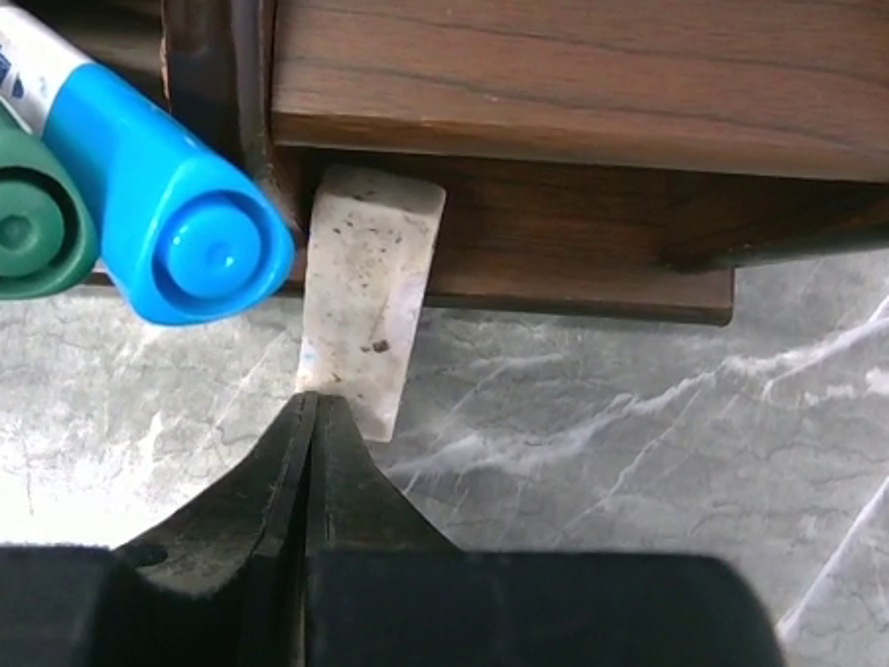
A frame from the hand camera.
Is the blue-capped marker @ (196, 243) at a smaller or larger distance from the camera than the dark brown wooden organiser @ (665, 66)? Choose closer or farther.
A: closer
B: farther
A: closer
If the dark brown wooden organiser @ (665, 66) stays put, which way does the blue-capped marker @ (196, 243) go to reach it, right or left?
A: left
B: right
B: right
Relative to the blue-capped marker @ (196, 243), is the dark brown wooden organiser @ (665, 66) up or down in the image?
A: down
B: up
B: up
